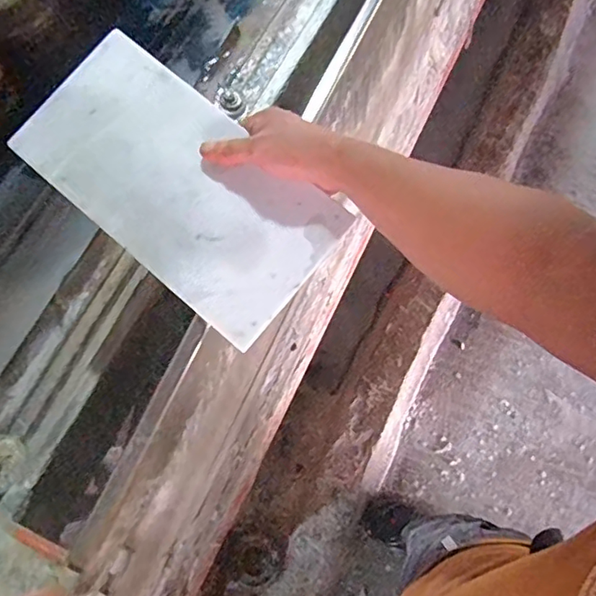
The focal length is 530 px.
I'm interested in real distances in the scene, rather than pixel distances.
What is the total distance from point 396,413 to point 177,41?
0.883 m

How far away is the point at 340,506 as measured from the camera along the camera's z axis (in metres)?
1.160

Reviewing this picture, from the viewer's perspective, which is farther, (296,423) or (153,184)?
(296,423)

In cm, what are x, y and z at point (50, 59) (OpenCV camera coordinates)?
(-37.3, -36.1, 84.7)

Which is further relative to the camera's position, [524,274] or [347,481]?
[347,481]

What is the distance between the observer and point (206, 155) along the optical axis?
1.641ft

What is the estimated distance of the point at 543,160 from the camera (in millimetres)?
1539

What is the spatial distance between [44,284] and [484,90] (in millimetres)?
1234

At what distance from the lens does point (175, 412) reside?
18.97 inches

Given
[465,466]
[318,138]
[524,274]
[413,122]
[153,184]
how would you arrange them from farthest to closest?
[465,466] > [413,122] > [153,184] > [318,138] > [524,274]

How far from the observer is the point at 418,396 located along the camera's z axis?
4.424ft

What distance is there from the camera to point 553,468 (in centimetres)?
126.6

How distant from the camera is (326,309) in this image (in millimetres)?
1064

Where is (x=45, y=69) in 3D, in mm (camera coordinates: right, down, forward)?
(-379, -343, 842)

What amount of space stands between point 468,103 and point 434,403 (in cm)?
80.7

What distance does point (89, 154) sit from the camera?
53.6 centimetres

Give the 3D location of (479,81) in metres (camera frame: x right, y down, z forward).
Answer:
(0.502, -0.596, 1.458)

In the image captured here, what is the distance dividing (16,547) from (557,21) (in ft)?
6.148

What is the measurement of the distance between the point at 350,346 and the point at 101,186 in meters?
0.894

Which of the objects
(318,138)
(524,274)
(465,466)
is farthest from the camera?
(465,466)

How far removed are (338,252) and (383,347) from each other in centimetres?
41.0

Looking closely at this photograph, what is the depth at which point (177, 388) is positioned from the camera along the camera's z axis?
1.561ft

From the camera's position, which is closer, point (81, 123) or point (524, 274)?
point (524, 274)
